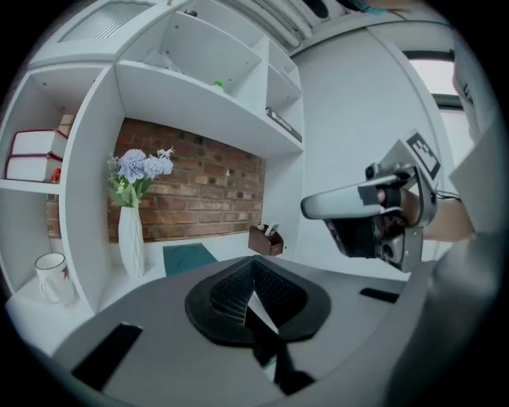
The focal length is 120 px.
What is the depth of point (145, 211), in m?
0.371
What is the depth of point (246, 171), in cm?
68.8
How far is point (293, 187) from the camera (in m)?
0.557
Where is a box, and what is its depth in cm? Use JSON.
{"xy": [271, 245], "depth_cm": 51.6}
